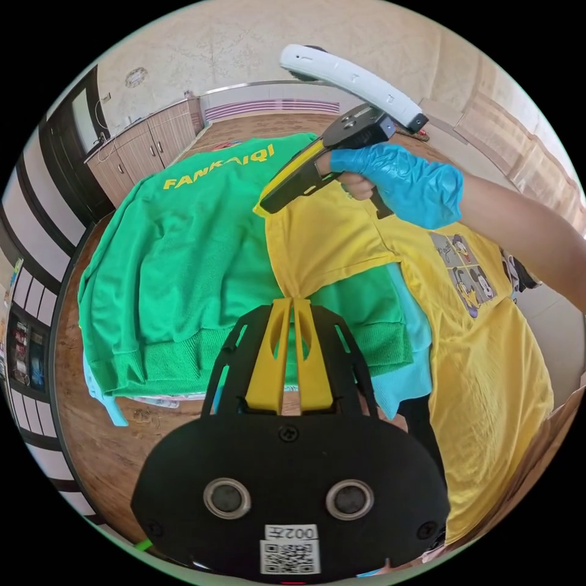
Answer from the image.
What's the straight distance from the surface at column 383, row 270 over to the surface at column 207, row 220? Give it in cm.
Straight line: 31.8 cm.
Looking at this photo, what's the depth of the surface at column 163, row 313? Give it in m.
That's 0.221 m.
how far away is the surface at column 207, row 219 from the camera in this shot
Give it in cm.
27.0 cm or so.
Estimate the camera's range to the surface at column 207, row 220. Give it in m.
Its depth is about 0.269 m.
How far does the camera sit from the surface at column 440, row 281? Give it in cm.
27.9 cm.
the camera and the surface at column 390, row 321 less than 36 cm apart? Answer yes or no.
yes
